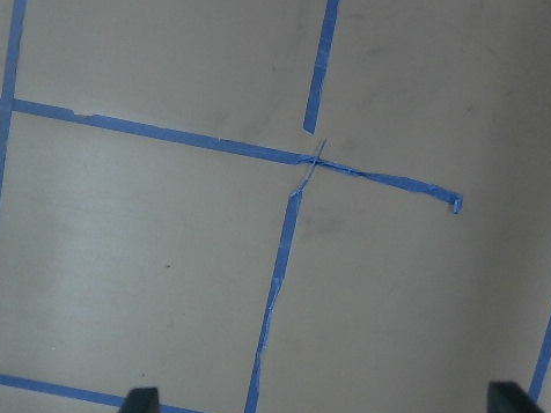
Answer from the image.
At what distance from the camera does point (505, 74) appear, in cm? 42.5 centimeters.
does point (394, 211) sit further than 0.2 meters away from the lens Yes.
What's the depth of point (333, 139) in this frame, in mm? 435 millimeters.
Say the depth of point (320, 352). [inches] 18.2 inches.
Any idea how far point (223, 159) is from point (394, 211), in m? 0.146 meters.
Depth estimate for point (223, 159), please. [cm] 43.9 centimeters.
